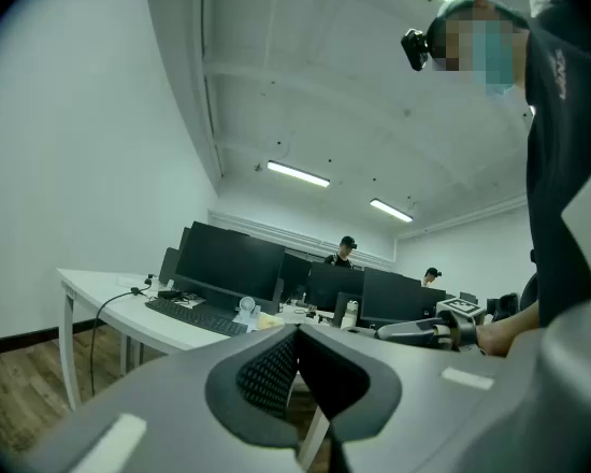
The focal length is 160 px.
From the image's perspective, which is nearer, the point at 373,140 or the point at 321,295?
the point at 321,295

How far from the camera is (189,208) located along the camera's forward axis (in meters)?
2.542

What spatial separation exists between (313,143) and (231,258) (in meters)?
2.811

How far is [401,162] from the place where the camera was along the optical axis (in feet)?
8.585

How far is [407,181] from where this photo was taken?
2962mm

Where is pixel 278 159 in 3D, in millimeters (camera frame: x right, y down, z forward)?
(-359, -1674, 3344)

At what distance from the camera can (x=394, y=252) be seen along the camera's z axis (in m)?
4.370

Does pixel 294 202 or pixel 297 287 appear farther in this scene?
pixel 294 202

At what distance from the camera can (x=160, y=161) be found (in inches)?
59.94

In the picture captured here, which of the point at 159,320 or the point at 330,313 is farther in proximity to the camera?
the point at 330,313

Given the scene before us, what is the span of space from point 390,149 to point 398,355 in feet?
10.866

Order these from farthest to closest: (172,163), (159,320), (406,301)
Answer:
(172,163) > (406,301) > (159,320)

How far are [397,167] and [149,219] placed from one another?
4067 mm

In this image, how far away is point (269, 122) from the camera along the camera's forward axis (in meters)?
2.523

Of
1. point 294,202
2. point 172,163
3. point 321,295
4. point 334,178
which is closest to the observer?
point 321,295

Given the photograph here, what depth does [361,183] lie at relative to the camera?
3436 millimetres

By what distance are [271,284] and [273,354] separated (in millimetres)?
753

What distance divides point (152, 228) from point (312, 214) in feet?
11.012

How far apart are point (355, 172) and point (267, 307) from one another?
10.633 ft

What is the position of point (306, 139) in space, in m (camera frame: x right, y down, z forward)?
(0.206, -1.790, 2.741)

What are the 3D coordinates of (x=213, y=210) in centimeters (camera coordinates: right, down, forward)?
(-188.9, -61.9, 348.8)

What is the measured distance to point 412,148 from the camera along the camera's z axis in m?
2.263

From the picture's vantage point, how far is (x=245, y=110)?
233.9 centimetres
